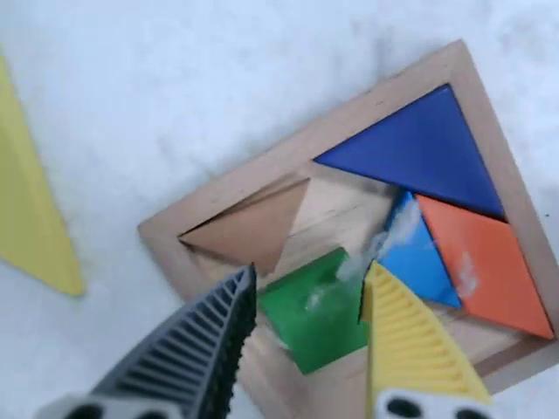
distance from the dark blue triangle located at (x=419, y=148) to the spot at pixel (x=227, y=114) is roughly 6 cm
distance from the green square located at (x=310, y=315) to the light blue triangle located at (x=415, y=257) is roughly 4 cm
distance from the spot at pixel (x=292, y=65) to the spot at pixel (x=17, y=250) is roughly 11 cm
